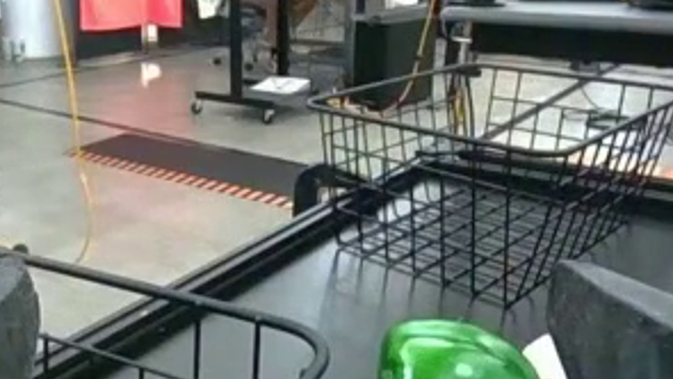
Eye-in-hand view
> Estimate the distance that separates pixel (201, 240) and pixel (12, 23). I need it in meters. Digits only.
3.708
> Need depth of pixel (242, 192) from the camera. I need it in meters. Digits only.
3.171
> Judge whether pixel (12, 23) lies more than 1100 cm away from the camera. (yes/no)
no
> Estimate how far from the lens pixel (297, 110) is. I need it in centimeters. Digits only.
446.1
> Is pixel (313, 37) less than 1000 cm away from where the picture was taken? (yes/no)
yes
